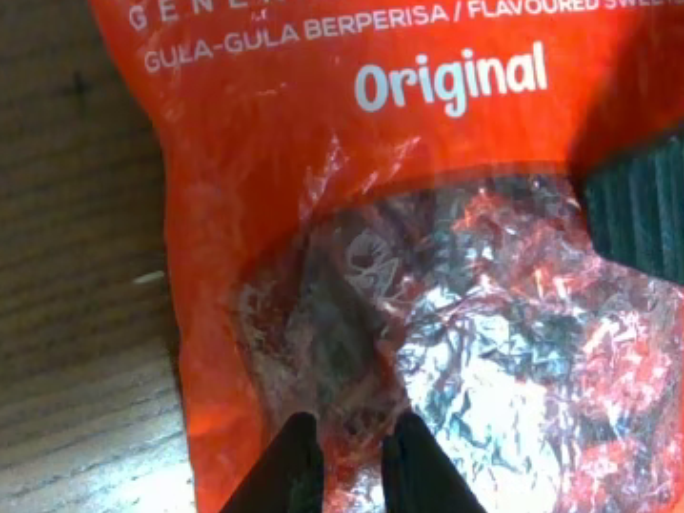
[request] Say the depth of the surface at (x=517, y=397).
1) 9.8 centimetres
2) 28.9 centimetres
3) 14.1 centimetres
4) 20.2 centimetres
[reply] 1
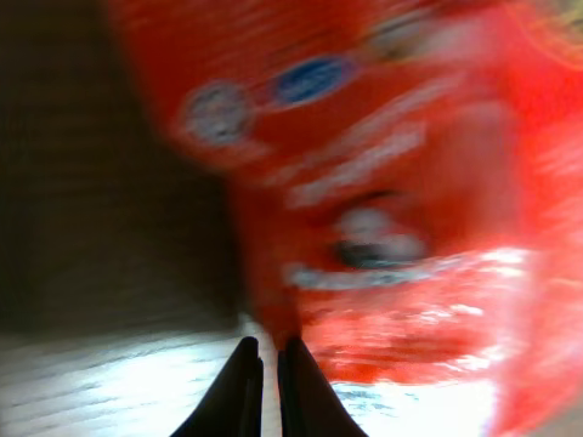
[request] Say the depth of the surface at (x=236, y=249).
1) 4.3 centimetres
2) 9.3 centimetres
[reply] 2
